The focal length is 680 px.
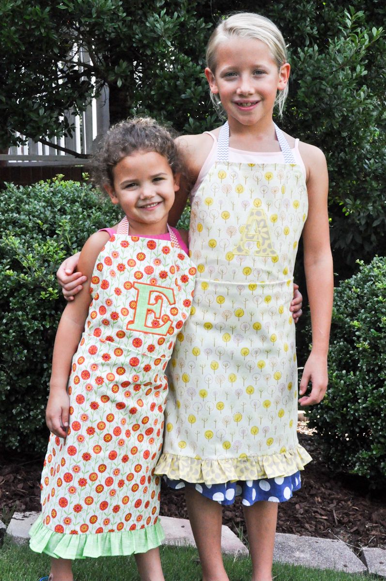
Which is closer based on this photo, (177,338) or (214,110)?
(177,338)

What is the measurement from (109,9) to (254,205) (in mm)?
1707

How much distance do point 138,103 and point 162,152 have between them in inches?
65.1

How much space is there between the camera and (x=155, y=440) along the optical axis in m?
2.24

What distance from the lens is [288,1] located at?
3.81m

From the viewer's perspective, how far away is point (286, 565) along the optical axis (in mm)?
2768

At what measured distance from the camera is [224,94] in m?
2.22

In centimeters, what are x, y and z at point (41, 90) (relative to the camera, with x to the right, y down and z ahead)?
(-87, -116, 395)

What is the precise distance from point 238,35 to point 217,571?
5.87ft

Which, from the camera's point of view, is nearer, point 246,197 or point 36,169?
point 246,197

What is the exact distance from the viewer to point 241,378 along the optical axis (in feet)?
7.40

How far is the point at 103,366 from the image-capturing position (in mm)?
2125

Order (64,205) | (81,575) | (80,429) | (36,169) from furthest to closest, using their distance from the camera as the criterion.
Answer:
(36,169)
(64,205)
(81,575)
(80,429)

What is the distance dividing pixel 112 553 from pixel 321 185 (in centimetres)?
140

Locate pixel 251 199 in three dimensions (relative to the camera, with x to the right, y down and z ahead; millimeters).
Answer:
(192, -299, 2234)

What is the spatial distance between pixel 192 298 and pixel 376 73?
7.99 feet

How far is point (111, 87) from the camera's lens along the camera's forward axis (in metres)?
4.37

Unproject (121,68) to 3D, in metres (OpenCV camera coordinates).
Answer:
(-0.38, -1.19, 3.63)

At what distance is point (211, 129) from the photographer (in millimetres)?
3625

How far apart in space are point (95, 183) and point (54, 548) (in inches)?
47.4

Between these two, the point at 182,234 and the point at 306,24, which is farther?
the point at 306,24

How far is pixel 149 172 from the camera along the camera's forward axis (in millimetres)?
2162

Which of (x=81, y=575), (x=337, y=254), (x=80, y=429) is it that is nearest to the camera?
(x=80, y=429)
